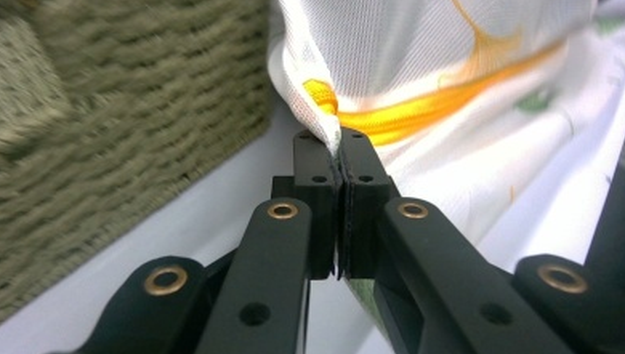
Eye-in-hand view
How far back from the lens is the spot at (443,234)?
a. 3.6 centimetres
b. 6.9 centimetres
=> b
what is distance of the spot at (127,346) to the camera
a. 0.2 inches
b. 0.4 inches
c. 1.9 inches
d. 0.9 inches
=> c
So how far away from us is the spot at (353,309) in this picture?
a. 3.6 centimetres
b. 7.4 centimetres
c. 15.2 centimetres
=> c
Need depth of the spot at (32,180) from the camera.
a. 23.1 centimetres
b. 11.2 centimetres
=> b
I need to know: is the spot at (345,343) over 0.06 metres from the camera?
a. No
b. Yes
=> b
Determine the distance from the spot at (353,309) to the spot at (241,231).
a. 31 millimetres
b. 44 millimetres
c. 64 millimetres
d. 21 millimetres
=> c
